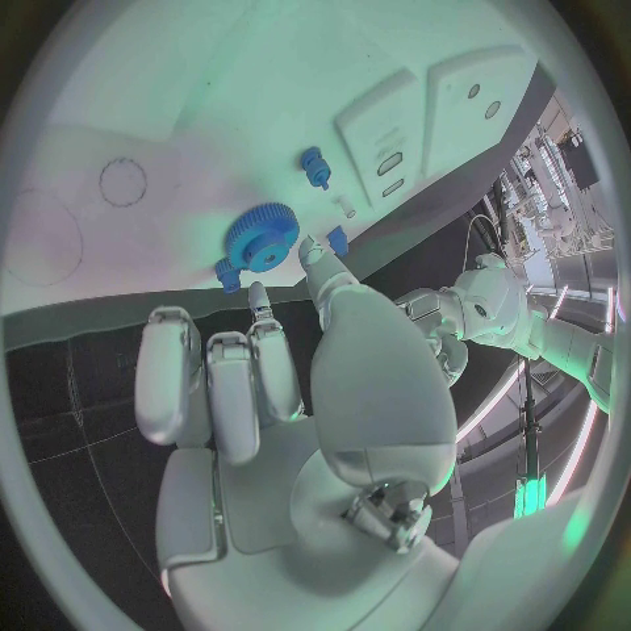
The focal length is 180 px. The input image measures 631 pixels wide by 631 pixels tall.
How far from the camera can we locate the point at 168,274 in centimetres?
11.3

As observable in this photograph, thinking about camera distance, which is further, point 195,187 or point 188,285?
point 188,285

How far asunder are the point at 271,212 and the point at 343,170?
0.059m

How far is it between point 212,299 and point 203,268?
2.64 inches

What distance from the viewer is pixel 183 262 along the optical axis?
113mm

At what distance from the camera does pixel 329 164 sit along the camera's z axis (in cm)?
10.4

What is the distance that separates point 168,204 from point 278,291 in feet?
0.747

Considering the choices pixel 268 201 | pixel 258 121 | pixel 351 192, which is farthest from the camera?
pixel 351 192

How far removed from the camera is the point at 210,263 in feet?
0.444

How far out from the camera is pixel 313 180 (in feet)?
0.301

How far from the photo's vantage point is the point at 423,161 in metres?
0.122

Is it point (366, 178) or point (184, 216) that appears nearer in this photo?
point (184, 216)

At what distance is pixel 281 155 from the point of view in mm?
83

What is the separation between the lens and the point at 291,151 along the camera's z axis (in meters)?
0.083

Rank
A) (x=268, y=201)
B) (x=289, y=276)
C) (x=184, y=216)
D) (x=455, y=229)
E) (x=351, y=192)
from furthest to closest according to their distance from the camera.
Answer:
(x=455, y=229) → (x=289, y=276) → (x=351, y=192) → (x=268, y=201) → (x=184, y=216)

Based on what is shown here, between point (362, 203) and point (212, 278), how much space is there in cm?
16.2

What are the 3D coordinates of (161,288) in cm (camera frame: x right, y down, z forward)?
(-12.7, -1.8, 12.0)

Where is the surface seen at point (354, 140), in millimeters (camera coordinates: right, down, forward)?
(27, -82, 83)

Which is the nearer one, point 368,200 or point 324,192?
point 324,192

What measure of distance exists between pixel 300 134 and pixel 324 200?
64mm

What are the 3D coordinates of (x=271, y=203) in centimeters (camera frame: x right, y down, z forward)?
(-2.6, -6.3, 11.3)

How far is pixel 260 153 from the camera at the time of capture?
76 millimetres

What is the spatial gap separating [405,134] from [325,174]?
0.069 m
